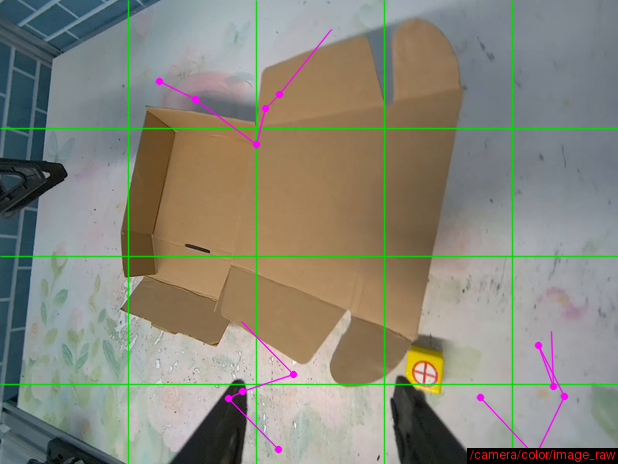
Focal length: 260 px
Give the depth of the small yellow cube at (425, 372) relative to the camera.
220 mm

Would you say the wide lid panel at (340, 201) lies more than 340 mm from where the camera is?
No

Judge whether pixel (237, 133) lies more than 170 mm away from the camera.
Yes

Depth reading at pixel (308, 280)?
218 mm

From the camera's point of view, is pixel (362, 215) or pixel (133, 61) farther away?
Pixel (133, 61)

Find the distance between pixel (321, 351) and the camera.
282 mm

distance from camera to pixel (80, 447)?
439 mm

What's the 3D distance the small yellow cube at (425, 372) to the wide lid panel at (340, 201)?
157 mm

